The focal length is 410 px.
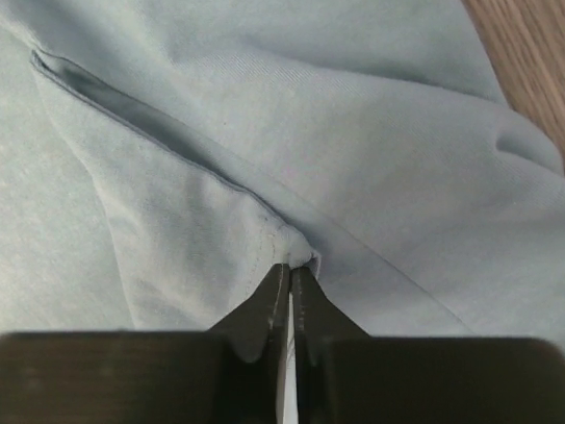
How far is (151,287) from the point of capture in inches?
6.74

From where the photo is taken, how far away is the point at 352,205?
143 millimetres

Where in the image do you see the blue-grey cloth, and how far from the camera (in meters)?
(276, 131), 0.137 meters

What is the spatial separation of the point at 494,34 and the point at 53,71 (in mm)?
147

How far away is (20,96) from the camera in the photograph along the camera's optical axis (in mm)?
160

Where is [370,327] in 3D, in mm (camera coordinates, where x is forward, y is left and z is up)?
(163, -36, -47)

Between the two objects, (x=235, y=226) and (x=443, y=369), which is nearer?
(x=443, y=369)

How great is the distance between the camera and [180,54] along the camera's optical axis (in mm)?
136

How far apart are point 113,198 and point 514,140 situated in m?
0.141

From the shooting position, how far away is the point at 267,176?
0.477 ft

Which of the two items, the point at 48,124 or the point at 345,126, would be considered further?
the point at 48,124

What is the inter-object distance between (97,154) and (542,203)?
153mm

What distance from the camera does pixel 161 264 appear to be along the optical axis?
16.3 cm

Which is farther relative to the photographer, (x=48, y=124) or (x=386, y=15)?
(x=48, y=124)

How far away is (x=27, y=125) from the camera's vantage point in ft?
0.535

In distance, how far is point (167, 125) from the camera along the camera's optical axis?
14.7cm

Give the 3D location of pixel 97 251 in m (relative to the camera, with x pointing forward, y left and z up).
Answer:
(0.178, 0.080, -0.017)
